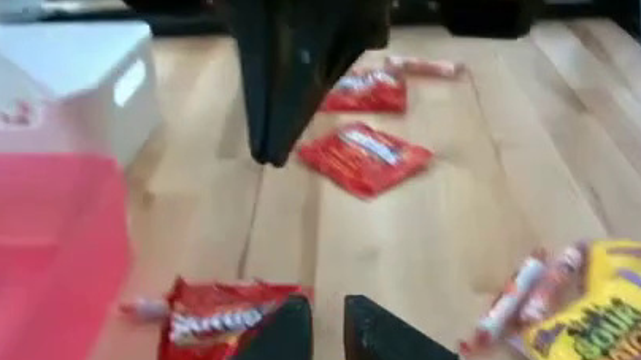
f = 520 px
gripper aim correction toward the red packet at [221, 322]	4 cm left, 8 cm down.
